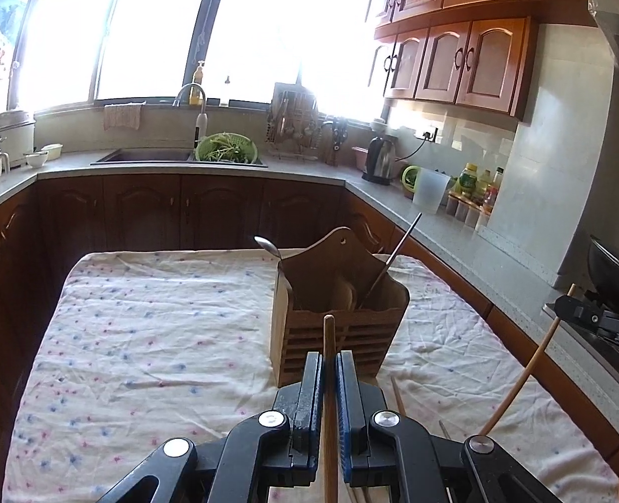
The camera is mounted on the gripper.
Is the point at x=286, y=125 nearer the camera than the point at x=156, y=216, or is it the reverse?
the point at x=156, y=216
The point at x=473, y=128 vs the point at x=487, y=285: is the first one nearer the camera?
no
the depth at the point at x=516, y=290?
24.8 inches
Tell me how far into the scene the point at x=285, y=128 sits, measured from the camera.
61.2 inches
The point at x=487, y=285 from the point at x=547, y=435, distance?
15.2 inches
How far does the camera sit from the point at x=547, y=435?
11.6 inches
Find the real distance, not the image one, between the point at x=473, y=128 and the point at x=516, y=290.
40.1 inches
